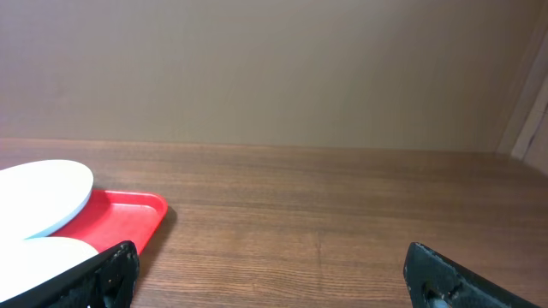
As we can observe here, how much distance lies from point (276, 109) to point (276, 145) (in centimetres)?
8.1

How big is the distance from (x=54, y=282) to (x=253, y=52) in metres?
0.520

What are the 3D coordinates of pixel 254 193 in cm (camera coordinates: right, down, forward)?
(-2.7, 6.6, 44.9)

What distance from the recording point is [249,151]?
23.21 inches

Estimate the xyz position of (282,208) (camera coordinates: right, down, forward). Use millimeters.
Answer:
(16, 83, 418)

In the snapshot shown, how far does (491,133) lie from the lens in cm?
58.9

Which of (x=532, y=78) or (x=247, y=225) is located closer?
(x=247, y=225)

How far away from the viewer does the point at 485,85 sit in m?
0.544

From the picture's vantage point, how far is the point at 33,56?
1.809 ft

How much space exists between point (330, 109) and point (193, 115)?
29.2cm

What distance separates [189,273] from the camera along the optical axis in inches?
12.13

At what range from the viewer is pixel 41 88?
580 millimetres

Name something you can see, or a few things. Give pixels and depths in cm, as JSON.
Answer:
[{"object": "red tray", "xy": [120, 217], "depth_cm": 38.3}]

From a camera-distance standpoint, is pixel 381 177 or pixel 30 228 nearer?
pixel 30 228

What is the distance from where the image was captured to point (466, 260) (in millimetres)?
334

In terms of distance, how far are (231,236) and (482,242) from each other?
12.97 inches

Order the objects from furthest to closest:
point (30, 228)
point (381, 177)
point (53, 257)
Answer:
point (381, 177), point (30, 228), point (53, 257)

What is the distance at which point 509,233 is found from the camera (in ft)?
1.248
